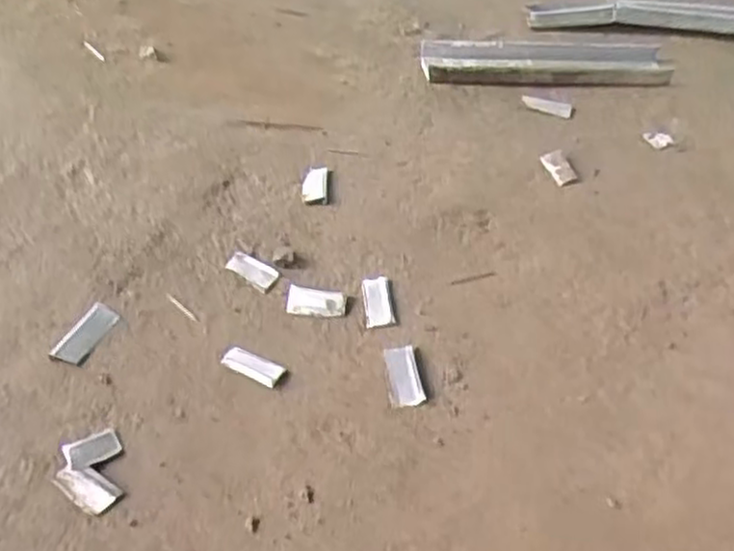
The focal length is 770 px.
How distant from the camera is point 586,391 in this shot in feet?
1.705

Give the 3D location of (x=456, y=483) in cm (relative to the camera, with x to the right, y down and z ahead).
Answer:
(5.5, 12.7, 47.0)

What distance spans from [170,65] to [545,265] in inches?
16.32

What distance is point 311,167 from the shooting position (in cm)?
65.0

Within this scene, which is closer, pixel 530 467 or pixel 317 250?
pixel 530 467

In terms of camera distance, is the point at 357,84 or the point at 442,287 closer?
the point at 442,287

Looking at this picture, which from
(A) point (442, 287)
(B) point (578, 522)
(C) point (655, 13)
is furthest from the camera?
(C) point (655, 13)

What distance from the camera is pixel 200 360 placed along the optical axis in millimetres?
522

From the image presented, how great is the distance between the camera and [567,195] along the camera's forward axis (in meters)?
0.638

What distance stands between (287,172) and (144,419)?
0.251 m

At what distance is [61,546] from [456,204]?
37.7 centimetres

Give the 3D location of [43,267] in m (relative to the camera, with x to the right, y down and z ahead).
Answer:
(-0.236, -0.006, 0.560)

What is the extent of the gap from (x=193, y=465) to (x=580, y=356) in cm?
27.2

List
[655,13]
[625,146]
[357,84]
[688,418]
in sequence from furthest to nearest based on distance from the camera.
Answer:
[655,13] → [357,84] → [625,146] → [688,418]

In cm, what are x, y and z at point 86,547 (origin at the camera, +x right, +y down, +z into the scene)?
(-15.7, 15.2, 42.9)

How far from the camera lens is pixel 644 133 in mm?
703

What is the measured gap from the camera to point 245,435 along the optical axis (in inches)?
19.21

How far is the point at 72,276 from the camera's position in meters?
0.560

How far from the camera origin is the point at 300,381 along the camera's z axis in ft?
1.695

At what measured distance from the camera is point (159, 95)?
0.705 m

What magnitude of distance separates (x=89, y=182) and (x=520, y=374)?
37.2 centimetres

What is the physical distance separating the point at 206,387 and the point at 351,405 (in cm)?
9.7
